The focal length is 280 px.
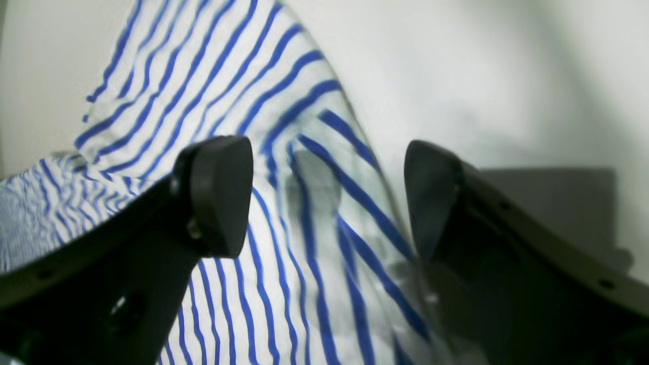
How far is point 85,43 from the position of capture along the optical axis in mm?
258

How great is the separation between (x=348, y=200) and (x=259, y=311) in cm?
10.4

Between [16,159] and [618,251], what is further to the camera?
[16,159]

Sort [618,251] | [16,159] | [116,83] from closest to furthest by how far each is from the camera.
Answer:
[618,251] < [116,83] < [16,159]

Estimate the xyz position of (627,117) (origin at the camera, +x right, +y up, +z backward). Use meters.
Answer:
(0.118, 0.025, -0.106)

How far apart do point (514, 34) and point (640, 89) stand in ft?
0.17

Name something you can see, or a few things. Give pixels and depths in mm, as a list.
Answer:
- T-shirt (203, 66): 195 mm

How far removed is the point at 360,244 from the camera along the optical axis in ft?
0.51

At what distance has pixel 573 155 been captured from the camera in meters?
0.12

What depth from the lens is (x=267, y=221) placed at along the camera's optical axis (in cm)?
18.0

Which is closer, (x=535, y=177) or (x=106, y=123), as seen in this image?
(x=535, y=177)

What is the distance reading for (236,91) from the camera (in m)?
0.18

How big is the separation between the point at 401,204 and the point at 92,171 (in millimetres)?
297

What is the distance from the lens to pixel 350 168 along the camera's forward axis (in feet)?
0.51

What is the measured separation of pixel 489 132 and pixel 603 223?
5.7 cm

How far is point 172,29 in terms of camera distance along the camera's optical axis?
20.5cm

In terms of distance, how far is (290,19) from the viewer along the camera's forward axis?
0.540ft

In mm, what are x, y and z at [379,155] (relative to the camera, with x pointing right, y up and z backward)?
(29, 15, -151)
